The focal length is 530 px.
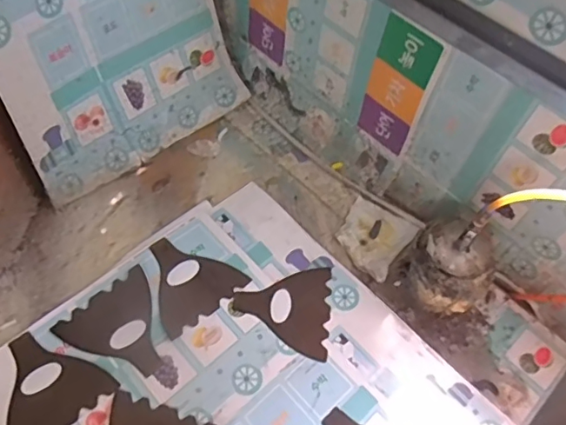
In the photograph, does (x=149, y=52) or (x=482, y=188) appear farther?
(x=149, y=52)

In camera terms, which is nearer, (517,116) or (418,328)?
(517,116)

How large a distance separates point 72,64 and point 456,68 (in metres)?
0.505

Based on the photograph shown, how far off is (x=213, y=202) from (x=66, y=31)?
31.2 centimetres

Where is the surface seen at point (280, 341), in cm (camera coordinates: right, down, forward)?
(-0.4, 17.5, 71.1)

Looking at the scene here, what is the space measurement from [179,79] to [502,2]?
506mm

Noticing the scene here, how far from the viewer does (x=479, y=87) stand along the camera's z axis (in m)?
0.612

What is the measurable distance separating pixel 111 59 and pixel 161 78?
89 mm

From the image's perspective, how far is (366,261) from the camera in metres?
0.781

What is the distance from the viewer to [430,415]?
2.197 feet

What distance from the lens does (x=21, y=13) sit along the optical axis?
2.070 ft

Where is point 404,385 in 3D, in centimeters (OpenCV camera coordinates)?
(16.0, 22.7, 69.0)

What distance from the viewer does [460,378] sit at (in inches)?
27.51

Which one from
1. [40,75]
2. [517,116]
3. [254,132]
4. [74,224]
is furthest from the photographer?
[254,132]

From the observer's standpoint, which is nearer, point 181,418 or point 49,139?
point 181,418

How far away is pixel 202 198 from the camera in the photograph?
2.703ft

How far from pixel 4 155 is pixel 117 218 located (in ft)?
0.571

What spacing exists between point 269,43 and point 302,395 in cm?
54.2

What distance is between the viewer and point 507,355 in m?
0.719

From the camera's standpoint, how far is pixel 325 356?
0.704 m

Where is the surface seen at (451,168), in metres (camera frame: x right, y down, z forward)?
(0.232, -0.061, 0.722)

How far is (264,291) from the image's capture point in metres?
0.744

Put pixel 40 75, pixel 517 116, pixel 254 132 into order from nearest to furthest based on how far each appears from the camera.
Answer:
pixel 517 116 < pixel 40 75 < pixel 254 132
